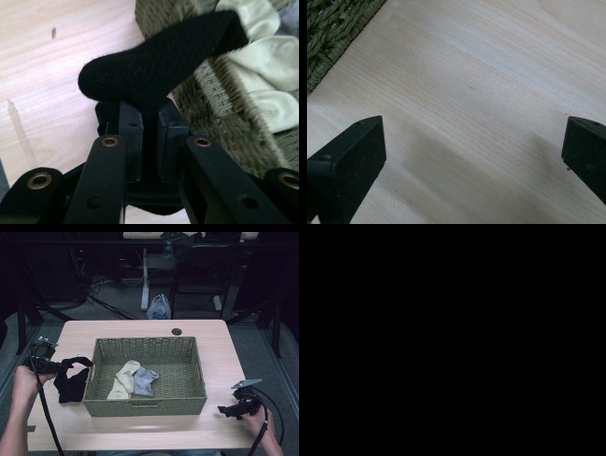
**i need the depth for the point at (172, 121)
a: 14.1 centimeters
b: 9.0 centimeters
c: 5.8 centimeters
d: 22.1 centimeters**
b

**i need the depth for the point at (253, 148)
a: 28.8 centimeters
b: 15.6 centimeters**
b

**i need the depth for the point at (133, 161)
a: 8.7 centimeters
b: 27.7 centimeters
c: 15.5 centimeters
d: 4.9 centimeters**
a

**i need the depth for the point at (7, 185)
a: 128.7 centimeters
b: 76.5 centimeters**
b

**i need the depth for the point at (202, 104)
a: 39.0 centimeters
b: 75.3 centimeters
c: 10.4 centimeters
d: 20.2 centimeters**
d

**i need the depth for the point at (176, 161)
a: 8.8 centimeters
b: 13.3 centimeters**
a

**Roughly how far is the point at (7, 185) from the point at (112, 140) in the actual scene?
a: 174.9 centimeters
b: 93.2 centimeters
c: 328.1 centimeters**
b

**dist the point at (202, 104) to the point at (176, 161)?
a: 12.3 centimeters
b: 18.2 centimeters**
a

